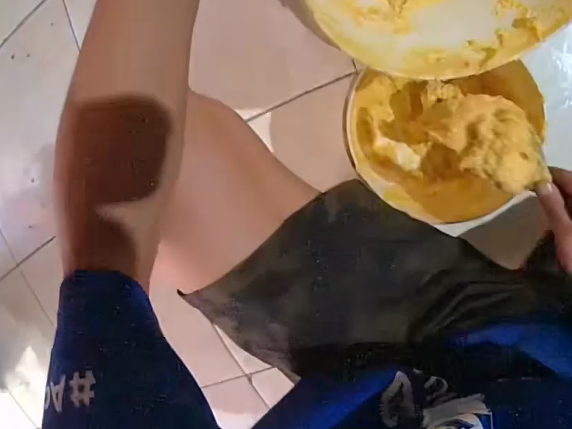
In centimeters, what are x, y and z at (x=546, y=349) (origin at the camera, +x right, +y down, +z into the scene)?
(23.7, 12.5, 33.1)

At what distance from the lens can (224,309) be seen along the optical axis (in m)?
0.334

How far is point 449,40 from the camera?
0.355m

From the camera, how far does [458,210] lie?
19.64 inches

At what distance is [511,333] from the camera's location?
13.66 inches

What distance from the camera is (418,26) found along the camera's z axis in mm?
367

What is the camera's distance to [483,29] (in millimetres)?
352

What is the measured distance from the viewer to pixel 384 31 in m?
0.354

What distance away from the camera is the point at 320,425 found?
0.238 meters

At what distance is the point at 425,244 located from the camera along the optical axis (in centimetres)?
42.8
